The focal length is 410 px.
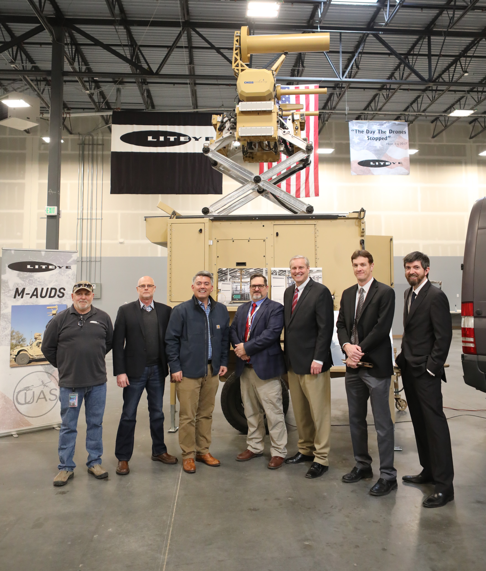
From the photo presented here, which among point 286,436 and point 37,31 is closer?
point 286,436

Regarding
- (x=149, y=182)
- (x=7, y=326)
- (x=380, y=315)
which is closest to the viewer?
(x=380, y=315)

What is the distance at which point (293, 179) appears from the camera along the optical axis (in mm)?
8953

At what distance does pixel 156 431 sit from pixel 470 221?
3554 mm

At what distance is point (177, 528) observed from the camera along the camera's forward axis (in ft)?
8.86

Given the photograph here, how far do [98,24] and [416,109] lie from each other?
10619mm

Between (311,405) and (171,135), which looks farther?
(171,135)

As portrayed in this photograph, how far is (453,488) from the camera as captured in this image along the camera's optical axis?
10.1ft

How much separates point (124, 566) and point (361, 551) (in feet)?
4.56

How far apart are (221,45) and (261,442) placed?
1036 centimetres

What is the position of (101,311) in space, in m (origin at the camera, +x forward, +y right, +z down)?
(3.85, -1.34, 0.25)

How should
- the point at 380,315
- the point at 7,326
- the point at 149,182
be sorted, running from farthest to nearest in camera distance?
the point at 149,182 > the point at 7,326 > the point at 380,315

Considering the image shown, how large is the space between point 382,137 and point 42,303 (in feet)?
28.4

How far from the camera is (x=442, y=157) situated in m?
15.5

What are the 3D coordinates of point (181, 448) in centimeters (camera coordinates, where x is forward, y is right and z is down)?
(373, -56, 150)

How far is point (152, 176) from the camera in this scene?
366 inches

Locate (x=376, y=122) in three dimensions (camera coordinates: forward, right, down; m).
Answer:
(10.03, 3.30, -4.03)

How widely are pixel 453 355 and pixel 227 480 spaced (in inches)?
363

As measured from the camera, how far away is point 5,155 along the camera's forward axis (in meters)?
14.1

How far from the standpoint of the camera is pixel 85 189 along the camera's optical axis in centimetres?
1420

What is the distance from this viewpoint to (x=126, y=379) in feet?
11.9

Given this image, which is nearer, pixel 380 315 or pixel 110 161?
pixel 380 315

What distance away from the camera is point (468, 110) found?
37.2 ft
